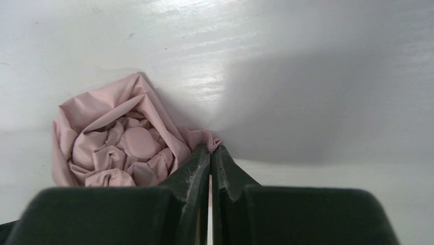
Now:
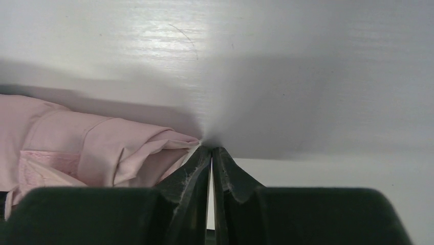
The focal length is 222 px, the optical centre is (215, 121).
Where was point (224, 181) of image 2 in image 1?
on the gripper
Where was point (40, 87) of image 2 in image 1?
hidden
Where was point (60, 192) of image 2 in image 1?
on the gripper
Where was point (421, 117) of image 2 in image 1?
out of view
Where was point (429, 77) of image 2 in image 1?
out of view
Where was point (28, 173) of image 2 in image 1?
out of view
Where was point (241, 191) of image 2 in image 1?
on the gripper
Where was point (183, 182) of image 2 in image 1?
on the gripper
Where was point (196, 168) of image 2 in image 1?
on the gripper
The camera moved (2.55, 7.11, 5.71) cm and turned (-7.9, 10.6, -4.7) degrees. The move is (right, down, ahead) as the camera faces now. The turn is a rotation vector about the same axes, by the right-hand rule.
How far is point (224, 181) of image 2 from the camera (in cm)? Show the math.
Match in image 1: it moves with the camera, so can't triangulate
Estimated depth ≈ 8.4 cm
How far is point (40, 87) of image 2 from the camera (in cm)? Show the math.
Match in image 1: hidden, so can't triangulate
Estimated depth ≈ 13.9 cm
